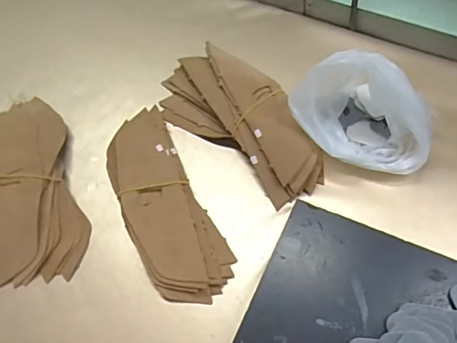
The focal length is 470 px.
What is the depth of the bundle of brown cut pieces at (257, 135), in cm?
47.7
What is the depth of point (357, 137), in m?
0.395
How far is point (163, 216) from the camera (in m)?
0.435
